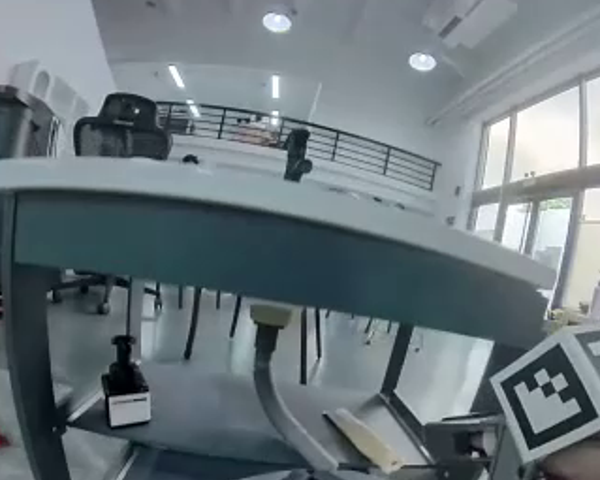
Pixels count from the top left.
Input: the black pump bottle @ [123, 386] vs pixel [362, 80], which is further away
Tell me briefly.
Output: I'd go with pixel [362, 80].
Input: Range to pixel [237, 273], in millimetres? Roughly is fine. Tell me briefly.
Output: Pixel [237, 273] sits about 269 mm away.
Input: Estimate the distance from the camera to pixel [330, 70]. [millimetres] Roughly is fine. Tell me briefly.
Output: 6561 mm.
